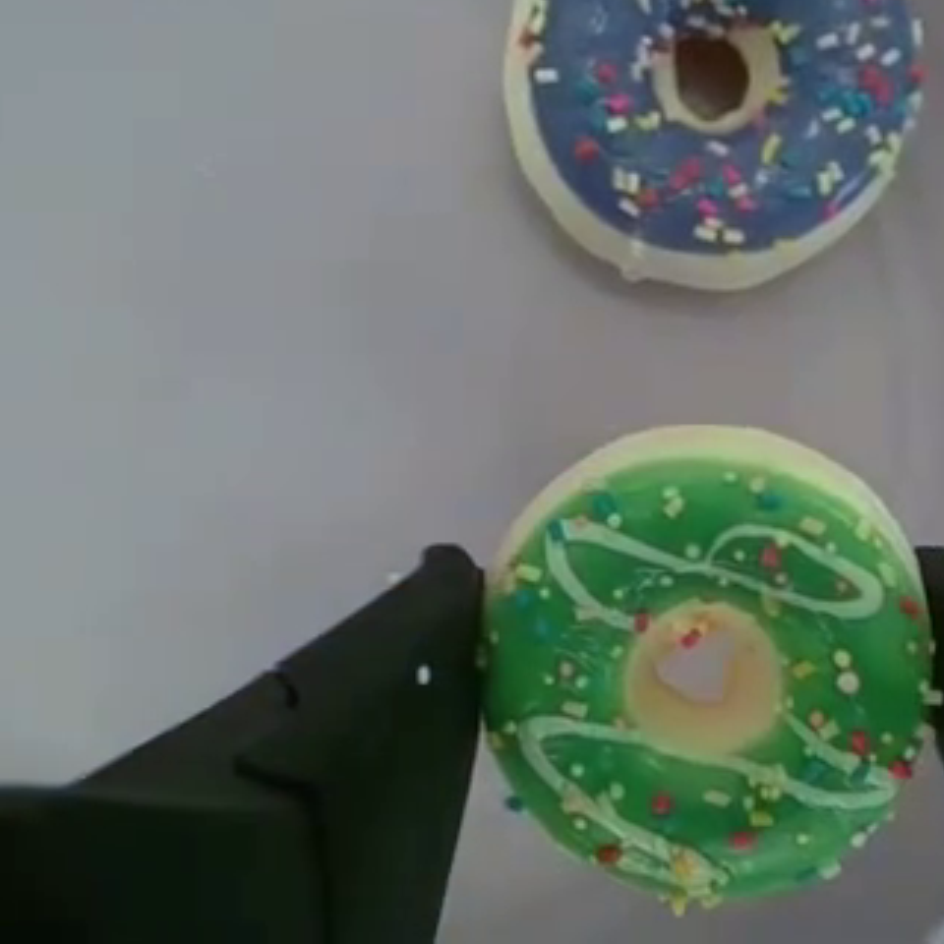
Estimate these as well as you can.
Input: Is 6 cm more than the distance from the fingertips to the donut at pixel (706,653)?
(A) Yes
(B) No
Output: A
